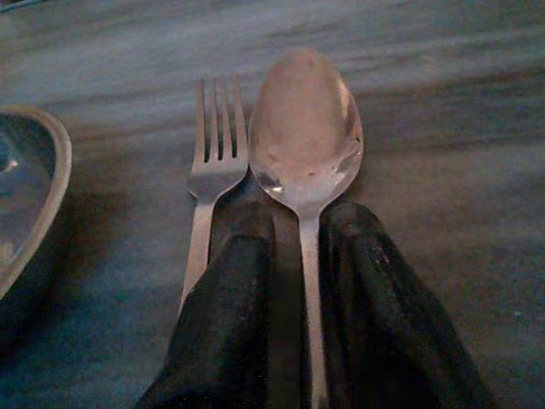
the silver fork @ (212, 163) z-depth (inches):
4.9
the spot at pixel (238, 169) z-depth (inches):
4.8
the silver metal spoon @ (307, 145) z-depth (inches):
4.9
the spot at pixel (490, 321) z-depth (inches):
3.3
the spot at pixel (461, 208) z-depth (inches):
4.0
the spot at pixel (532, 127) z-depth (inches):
4.6
